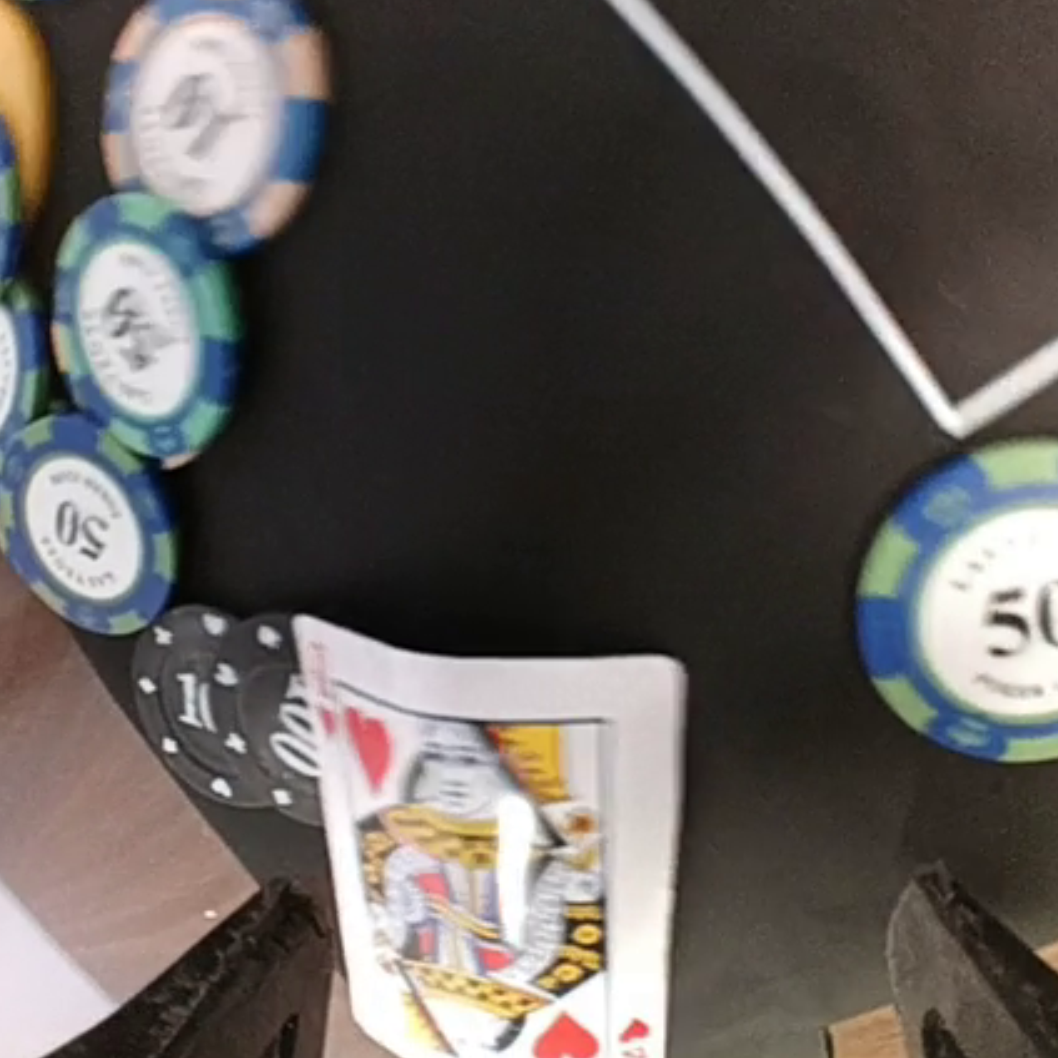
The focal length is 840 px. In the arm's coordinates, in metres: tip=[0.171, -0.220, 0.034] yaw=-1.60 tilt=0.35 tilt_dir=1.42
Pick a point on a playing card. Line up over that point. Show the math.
Playing card: at (497, 792)
Going straight down, the gripper lands at: (655, 837)
Gap right in the picture ≈ -0.020 m
Gap up in the picture ≈ 0.006 m
Picture right, in the arm's axes = (cos(yaw), sin(yaw)) = (cos(-1.60), sin(-1.60)) = (-0.029, -1.000)
Picture up, in the arm's axes = (-sin(yaw), cos(yaw)) = (1.000, -0.029)
Move = gap right · picture right + gap up · picture up = -0.020 · (-0.029, -1.000) + 0.006 · (1.000, -0.029) = (0.007, 0.020) m
Goal = tip + move = (0.171, -0.220) + (0.007, 0.020) = (0.178, -0.200) m
Length of the move = √(0.007² + 0.020²) = 0.021 m
Already lined up (within 0.02 m)? 0.021 ≥ 0.02, so no
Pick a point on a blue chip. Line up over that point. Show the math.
Blue chip: at (1031, 580)
Going straight down, the gripper lands at: (655, 837)
Gap right in the picture ≈ 0.041 m
Gap up in the picture ≈ 0.044 m
Picture right, in the arm's axes = (cos(yaw), sin(yaw)) = (cos(-1.60), sin(-1.60)) = (-0.029, -1.000)
Picture up, in the arm's axes = (-sin(yaw), cos(yaw)) = (1.000, -0.029)
Move = gap right · picture right + gap up · picture up = 0.041 · (-0.029, -1.000) + 0.044 · (1.000, -0.029) = (0.043, -0.042) m
Goal = tip + move = (0.171, -0.220) + (0.043, -0.042) = (0.214, -0.262) m
Length of the move = √(0.043² + (-0.042)²) = 0.060 m
Already lined up (within 0.02 m)? 0.060 ≥ 0.02, so no
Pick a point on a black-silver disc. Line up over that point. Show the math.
Black-silver disc: at (260, 650)
Going straight down, the gripper lands at: (655, 837)
Gap right in the picture ≈ -0.064 m
Gap up in the picture ≈ 0.015 m
Picture right, in the arm's axes = (cos(yaw), sin(yaw)) = (cos(-1.60), sin(-1.60)) = (-0.029, -1.000)
Picture up, in the arm's axes = (-sin(yaw), cos(yaw)) = (1.000, -0.029)
Move = gap right · picture right + gap up · picture up = -0.064 · (-0.029, -1.000) + 0.015 · (1.000, -0.029) = (0.017, 0.064) m
Goal = tip + move = (0.171, -0.220) + (0.017, 0.064) = (0.188, -0.156) m
Length of the move = √(0.017² + 0.064²) = 0.066 m
Already lined up (within 0.02 m)? 0.066 ≥ 0.02, so no
